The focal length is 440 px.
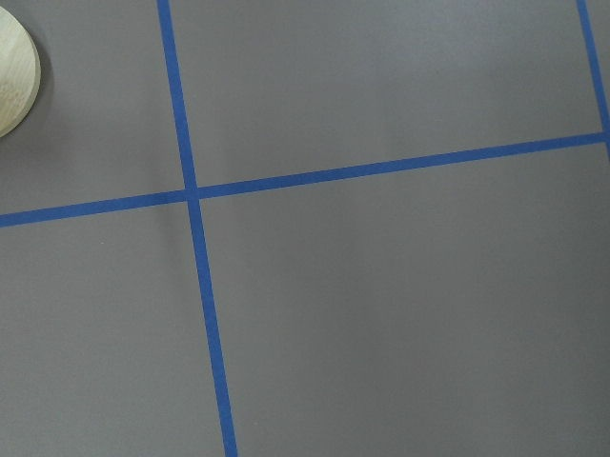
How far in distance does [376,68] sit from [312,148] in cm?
9.5

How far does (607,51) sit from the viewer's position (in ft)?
1.423

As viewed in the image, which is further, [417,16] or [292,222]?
[417,16]

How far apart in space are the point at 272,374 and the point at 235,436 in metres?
0.058

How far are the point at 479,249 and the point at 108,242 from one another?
0.323 metres

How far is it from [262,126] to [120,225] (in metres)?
0.145

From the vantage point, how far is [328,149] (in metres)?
0.391

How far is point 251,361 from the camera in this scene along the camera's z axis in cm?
37.2

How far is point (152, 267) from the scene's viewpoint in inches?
14.42

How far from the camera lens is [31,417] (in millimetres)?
348

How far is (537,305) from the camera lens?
0.408 metres

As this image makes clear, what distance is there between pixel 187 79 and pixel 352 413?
1.048ft

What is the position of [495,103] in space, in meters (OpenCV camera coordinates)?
(0.177, -0.120, 0.414)

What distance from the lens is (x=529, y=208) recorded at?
413 mm

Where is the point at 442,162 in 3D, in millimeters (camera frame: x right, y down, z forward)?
(125, -63, 405)

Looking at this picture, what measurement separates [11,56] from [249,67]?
0.186 meters

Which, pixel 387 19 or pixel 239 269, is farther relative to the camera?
pixel 387 19

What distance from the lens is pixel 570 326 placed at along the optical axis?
411 mm

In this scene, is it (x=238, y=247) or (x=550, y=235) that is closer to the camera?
(x=238, y=247)

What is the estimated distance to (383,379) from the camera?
0.386 m

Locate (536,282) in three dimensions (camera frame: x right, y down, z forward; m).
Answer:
(0.213, 0.047, 0.409)
